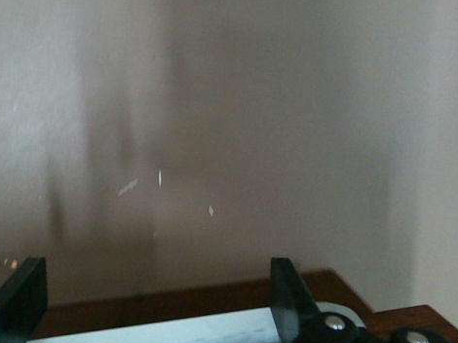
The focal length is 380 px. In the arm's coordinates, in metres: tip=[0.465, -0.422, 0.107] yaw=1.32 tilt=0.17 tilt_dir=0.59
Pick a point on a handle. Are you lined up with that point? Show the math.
Handle: at (159, 337)
Where the gripper would land: (147, 179)
Gap right in the image ≈ -0.002 m
Gap up in the image ≈ -0.022 m
Image right, in the arm's axes = (cos(yaw), sin(yaw)) = (cos(1.32), sin(1.32)) = (0.248, 0.969)
Image up, in the arm's axes = (-sin(yaw), cos(yaw)) = (-0.969, 0.248)
Move = gap right × image right + gap up × image up = -0.002 × (0.248, 0.969) + (-0.022) × (-0.969, 0.248) = (0.021, -0.007) m
Target = tip + move = (0.465, -0.422) + (0.021, -0.007) = (0.486, -0.429) m
Length of the move = √(0.021² + (-0.007)²) = 0.022 m
Lined up (within 0.02 m)? 0.022 ≥ 0.02, so no
